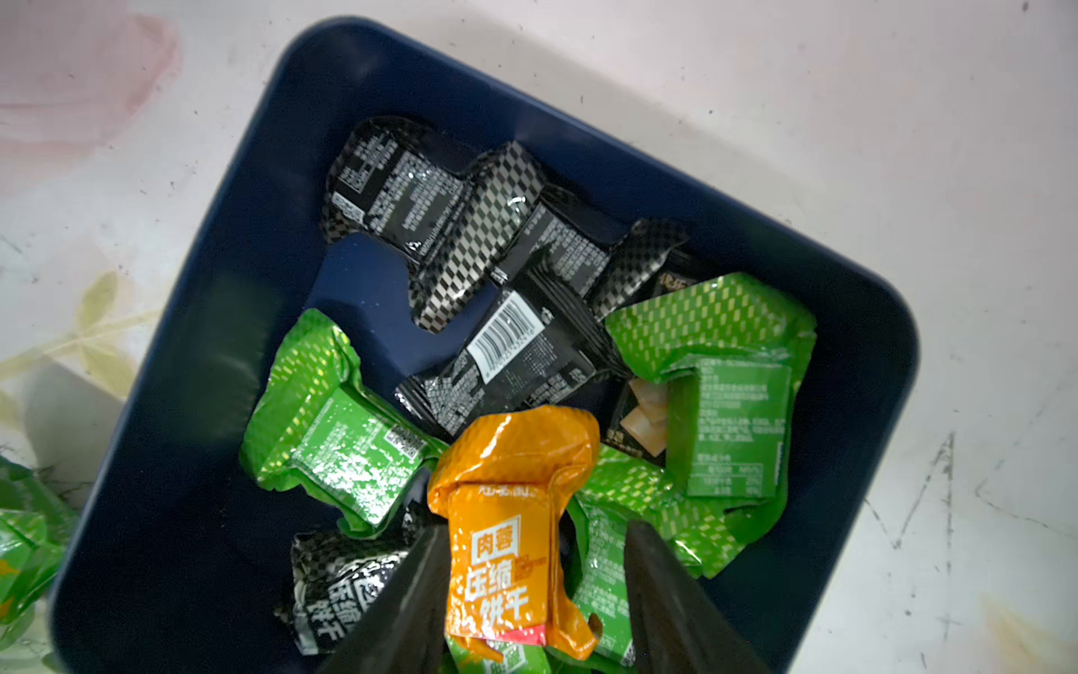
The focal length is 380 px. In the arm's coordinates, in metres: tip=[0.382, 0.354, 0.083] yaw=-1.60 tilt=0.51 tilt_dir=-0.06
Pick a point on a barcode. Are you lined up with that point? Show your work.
Barcode: pixel (514, 324)
Spot straight below the gripper: (533, 510)
Error right in the picture ≈ -0.007 m
Error up in the picture ≈ 0.054 m
Picture right, in the arm's axes = (cos(yaw), sin(yaw)) = (cos(-1.60), sin(-1.60)) = (-0.029, -1.000)
Picture up, in the arm's axes = (-sin(yaw), cos(yaw)) = (1.000, -0.029)
Move = error right × picture right + error up × picture up = -0.007 × (-0.029, -1.000) + 0.054 × (1.000, -0.029) = (0.054, 0.005) m
New position = tip + move = (0.382, 0.354) + (0.054, 0.005) = (0.436, 0.359) m
Distance to move = √(0.054² + 0.005²) = 0.054 m
Lined up (within 0.02 m)? 0.054 ≥ 0.02, so no
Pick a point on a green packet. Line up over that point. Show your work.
Green packet: pixel (327, 441)
Spot straight below the gripper: (533, 510)
Error right in the picture ≈ -0.075 m
Error up in the picture ≈ 0.014 m
Picture right, in the arm's axes = (cos(yaw), sin(yaw)) = (cos(-1.60), sin(-1.60)) = (-0.029, -1.000)
Picture up, in the arm's axes = (-sin(yaw), cos(yaw)) = (1.000, -0.029)
Move = error right × picture right + error up × picture up = -0.075 × (-0.029, -1.000) + 0.014 × (1.000, -0.029) = (0.016, 0.075) m
New position = tip + move = (0.382, 0.354) + (0.016, 0.075) = (0.398, 0.429) m
Distance to move = √(0.016² + 0.075²) = 0.077 m
Lined up before the move (within 0.02 m)? 0.077 ≥ 0.02, so no
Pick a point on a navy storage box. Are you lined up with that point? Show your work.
Navy storage box: pixel (177, 569)
Spot straight below the gripper: (533, 510)
Error right in the picture ≈ -0.125 m
Error up in the picture ≈ -0.028 m
Picture right, in the arm's axes = (cos(yaw), sin(yaw)) = (cos(-1.60), sin(-1.60)) = (-0.029, -1.000)
Picture up, in the arm's axes = (-sin(yaw), cos(yaw)) = (1.000, -0.029)
Move = error right × picture right + error up × picture up = -0.125 × (-0.029, -1.000) + (-0.028) × (1.000, -0.029) = (-0.024, 0.126) m
New position = tip + move = (0.382, 0.354) + (-0.024, 0.126) = (0.358, 0.480) m
Distance to move = √((-0.024)² + 0.126²) = 0.128 m
Lined up (within 0.02 m)? 0.128 ≥ 0.02, so no
